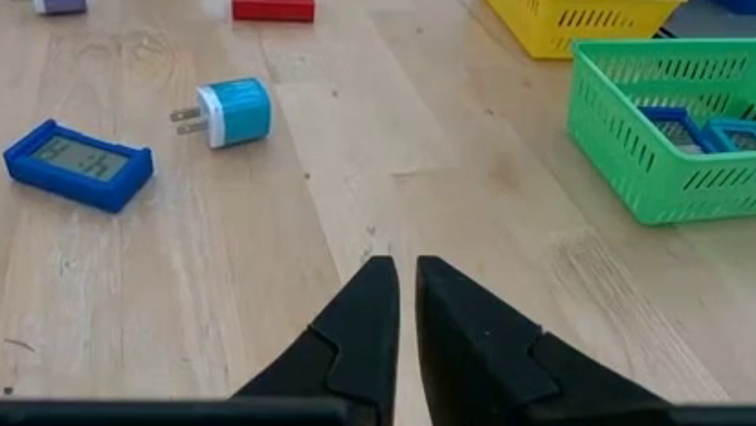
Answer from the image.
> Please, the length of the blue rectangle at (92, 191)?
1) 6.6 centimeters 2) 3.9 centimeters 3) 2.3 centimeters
1) 6.6 centimeters
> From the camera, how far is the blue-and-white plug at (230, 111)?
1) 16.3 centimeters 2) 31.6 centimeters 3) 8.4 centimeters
2) 31.6 centimeters
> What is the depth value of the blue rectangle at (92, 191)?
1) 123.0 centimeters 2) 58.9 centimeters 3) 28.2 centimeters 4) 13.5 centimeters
3) 28.2 centimeters
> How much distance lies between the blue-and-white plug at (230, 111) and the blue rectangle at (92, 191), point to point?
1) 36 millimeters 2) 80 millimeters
2) 80 millimeters
